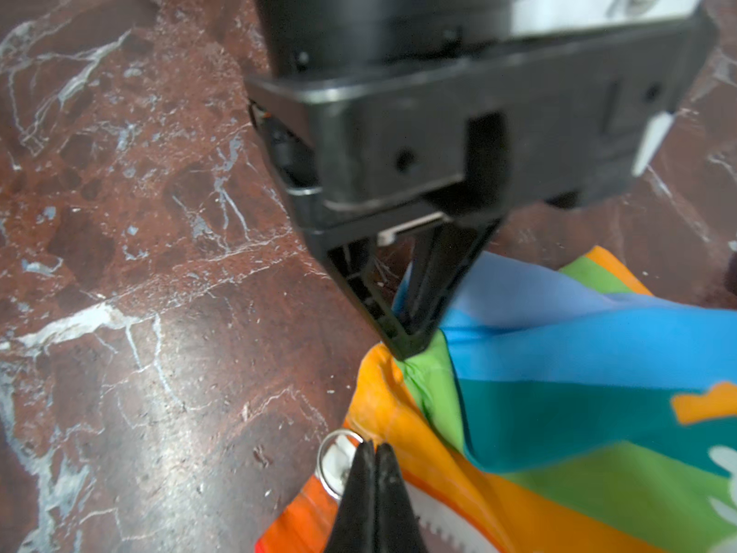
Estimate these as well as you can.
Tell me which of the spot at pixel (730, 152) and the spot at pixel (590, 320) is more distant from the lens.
The spot at pixel (730, 152)
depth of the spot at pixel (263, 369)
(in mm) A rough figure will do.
133 millimeters
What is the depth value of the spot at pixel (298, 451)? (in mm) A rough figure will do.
125 millimeters
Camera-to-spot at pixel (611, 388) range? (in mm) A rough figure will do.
110 millimeters
